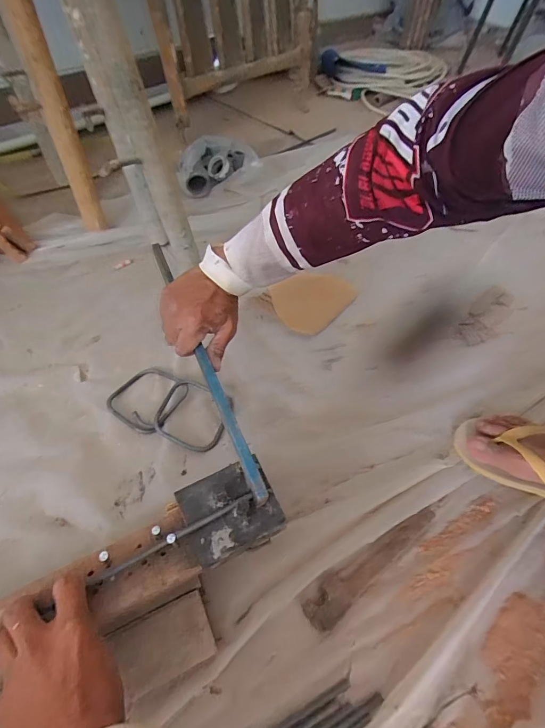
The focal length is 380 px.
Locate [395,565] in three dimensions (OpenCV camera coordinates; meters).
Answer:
(0.150, 0.246, 0.469)

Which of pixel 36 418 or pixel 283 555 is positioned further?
pixel 36 418

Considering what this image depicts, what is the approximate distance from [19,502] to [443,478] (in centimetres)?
54.8

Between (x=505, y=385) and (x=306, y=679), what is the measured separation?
0.534m

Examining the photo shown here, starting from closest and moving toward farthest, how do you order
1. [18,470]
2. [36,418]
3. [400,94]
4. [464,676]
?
[464,676] → [18,470] → [36,418] → [400,94]

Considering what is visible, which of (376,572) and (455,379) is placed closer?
(376,572)

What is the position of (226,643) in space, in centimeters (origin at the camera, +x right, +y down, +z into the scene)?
(-4.8, 29.1, 39.8)

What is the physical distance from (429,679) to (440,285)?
64.3 centimetres

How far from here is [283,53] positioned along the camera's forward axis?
3.643 feet

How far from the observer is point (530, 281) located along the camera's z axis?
77.2 cm

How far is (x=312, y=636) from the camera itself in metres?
0.411

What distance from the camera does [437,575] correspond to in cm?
45.7

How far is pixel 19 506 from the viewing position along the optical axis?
18.35 inches

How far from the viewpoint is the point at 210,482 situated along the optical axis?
397 mm

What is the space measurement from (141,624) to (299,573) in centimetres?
17.3

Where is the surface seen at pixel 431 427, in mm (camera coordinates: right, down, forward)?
(242, 96, 581)

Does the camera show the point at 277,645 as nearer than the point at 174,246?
Yes

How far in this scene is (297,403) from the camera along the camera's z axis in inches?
23.13

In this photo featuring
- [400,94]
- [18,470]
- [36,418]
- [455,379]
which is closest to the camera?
[18,470]

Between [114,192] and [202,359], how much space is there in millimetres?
607

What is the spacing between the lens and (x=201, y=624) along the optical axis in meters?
0.380

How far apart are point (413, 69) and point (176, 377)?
1.477 m

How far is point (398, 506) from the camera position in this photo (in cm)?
50.3
